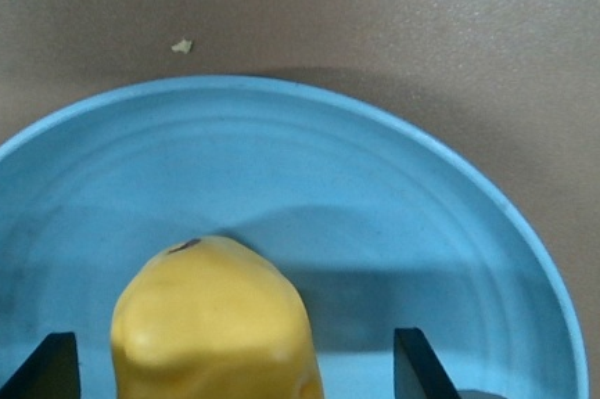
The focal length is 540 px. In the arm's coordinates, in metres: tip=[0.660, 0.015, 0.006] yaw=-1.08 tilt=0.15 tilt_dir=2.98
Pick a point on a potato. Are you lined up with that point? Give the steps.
Potato: pixel (216, 359)
Where the gripper would land: (237, 341)
Error right in the image ≈ -0.001 m
Error up in the image ≈ 0.014 m (measured parallel to the ground, though from here the point appears below the landing spot)
Image right, in the arm's axes = (cos(yaw), sin(yaw)) = (cos(-1.08), sin(-1.08)) = (0.471, -0.882)
Image up, in the arm's axes = (-sin(yaw), cos(yaw)) = (0.882, 0.471)
Move = error right × image right + error up × image up = -0.001 × (0.471, -0.882) + 0.014 × (0.882, 0.471) = (0.012, 0.007) m
Target = tip + move = (0.660, 0.015) + (0.012, 0.007) = (0.672, 0.022) m
Distance to move = √(0.012² + 0.007²) = 0.014 m
Lined up (within 0.02 m)? 0.014 < 0.02, so yes
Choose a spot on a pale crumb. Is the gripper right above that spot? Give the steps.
Pale crumb: pixel (182, 46)
Where the gripper would land: (237, 341)
Error right in the image ≈ -0.016 m
Error up in the image ≈ 0.089 m
Image right, in the arm's axes = (cos(yaw), sin(yaw)) = (cos(-1.08), sin(-1.08)) = (0.471, -0.882)
Image up, in the arm's axes = (-sin(yaw), cos(yaw)) = (0.882, 0.471)
Move = error right × image right + error up × image up = -0.016 × (0.471, -0.882) + 0.089 × (0.882, 0.471) = (0.071, 0.056) m
Target = tip + move = (0.660, 0.015) + (0.071, 0.056) = (0.731, 0.071) m
Distance to move = √(0.071² + 0.056²) = 0.090 m
Lined up (within 0.02 m)? 0.090 ≥ 0.02, so no
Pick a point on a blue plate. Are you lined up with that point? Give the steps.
Blue plate: pixel (406, 187)
Where the gripper would land: (237, 341)
Error right in the image ≈ 0.049 m
Error up in the image ≈ 0.050 m
Image right, in the arm's axes = (cos(yaw), sin(yaw)) = (cos(-1.08), sin(-1.08)) = (0.471, -0.882)
Image up, in the arm's axes = (-sin(yaw), cos(yaw)) = (0.882, 0.471)
Move = error right × image right + error up × image up = 0.049 × (0.471, -0.882) + 0.050 × (0.882, 0.471) = (0.067, -0.020) m
Target = tip + move = (0.660, 0.015) + (0.067, -0.020) = (0.727, -0.005) m
Distance to move = √(0.067² + (-0.020)²) = 0.070 m
Lined up (within 0.02 m)? 0.070 ≥ 0.02, so no
